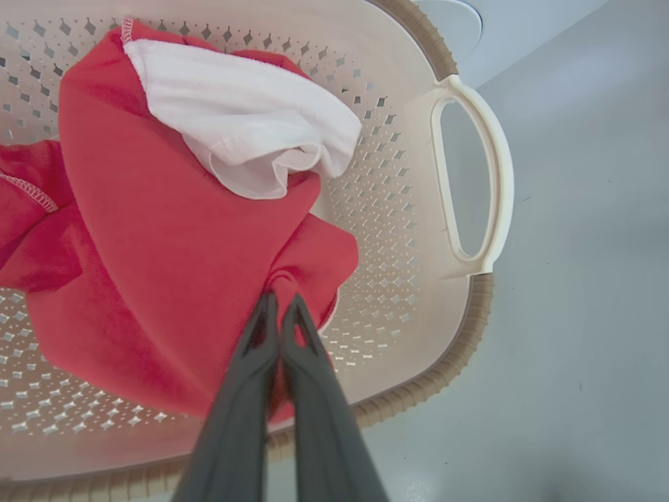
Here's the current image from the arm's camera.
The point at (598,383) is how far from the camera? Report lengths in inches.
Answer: 20.9 inches.
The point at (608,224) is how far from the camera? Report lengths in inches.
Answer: 23.1 inches.
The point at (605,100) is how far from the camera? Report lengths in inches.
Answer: 24.5 inches.
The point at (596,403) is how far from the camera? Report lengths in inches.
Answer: 20.5 inches.
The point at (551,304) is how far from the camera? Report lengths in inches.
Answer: 19.8 inches.
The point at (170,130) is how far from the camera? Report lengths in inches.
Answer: 6.4 inches.
